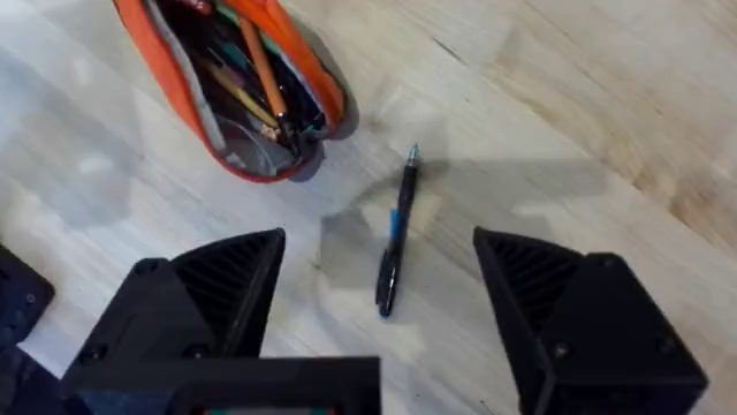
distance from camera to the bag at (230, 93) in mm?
337
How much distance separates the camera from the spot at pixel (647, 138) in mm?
330
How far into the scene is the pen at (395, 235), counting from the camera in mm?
347
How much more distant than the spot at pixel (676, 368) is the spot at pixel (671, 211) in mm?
244
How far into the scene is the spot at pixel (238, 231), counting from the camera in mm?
368
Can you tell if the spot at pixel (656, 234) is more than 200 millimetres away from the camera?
yes
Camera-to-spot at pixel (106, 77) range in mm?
370
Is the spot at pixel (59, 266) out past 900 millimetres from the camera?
no
